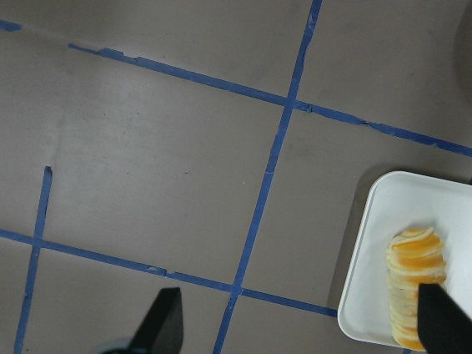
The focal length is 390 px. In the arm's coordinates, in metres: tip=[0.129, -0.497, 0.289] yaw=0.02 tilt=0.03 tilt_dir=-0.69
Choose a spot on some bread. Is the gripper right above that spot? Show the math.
Bread: at (415, 262)
Where the gripper would land: (273, 169)
Gap right in the image: about 0.158 m
Gap up in the image: about -0.103 m
Image right, in the arm's axes = (cos(yaw), sin(yaw)) = (cos(0.02), sin(0.02)) = (1.000, 0.020)
Image up, in the arm's axes = (-sin(yaw), cos(yaw)) = (-0.020, 1.000)
Move = gap right * image right + gap up * image up = 0.158 * (1.000, 0.020) + (-0.103) * (-0.020, 1.000) = (0.160, -0.100) m
Target = tip + move = (0.129, -0.497) + (0.160, -0.100) = (0.289, -0.597) m
Length of the move = sqrt(0.160^2 + (-0.100)^2) = 0.189 m
Lined up (within 0.02 m)? 0.189 >= 0.02, so no
